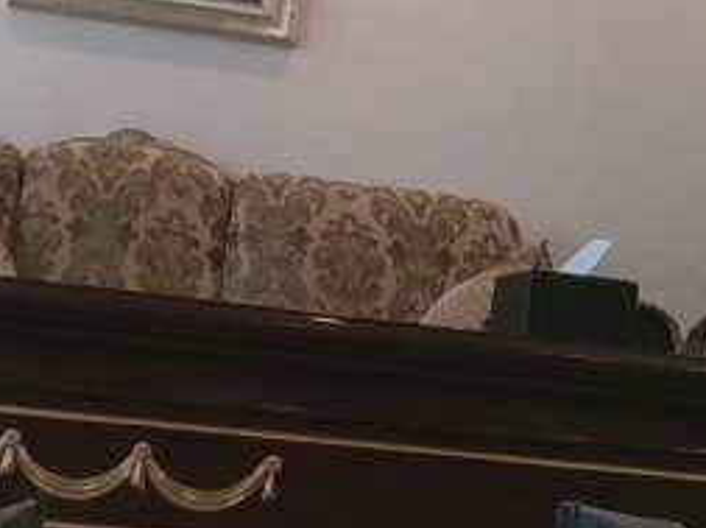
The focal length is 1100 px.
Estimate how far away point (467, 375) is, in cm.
92.4
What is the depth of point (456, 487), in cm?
93.8
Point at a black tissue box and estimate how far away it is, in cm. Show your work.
Pixel: (545, 305)
Edge pixels: (494, 299), (635, 314)
Apparent size = √((635 - 494)² + (314 - 299)²) = 142 px
Actual size ≈ 15.6 cm
Distance from the camera = focal length · actual size / apparent size = 1100 · 15.6 / 142 = 120.8 cm
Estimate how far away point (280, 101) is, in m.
3.07
